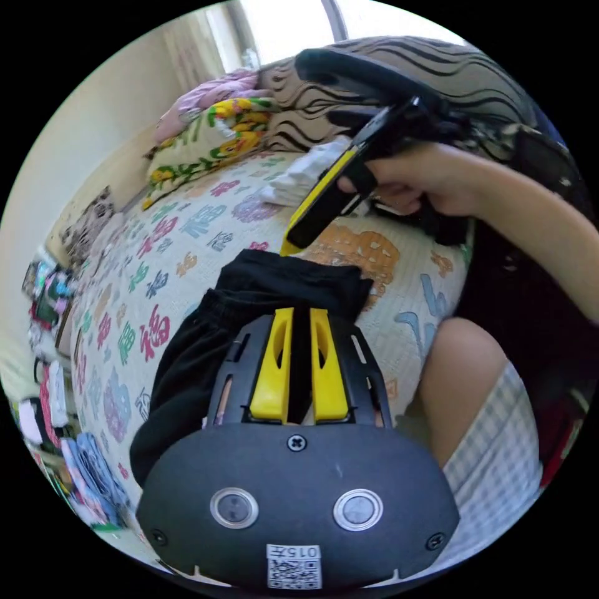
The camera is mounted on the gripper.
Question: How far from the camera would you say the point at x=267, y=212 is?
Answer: The camera is 44 cm from the point at x=267, y=212.

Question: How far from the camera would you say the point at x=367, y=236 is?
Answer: The camera is 35 cm from the point at x=367, y=236.

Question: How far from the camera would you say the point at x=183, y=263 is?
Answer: The camera is 41 cm from the point at x=183, y=263.

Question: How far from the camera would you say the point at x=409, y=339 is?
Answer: The camera is 24 cm from the point at x=409, y=339.

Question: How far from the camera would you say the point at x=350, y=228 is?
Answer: The camera is 37 cm from the point at x=350, y=228.

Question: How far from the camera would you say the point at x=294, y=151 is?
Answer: The camera is 69 cm from the point at x=294, y=151.

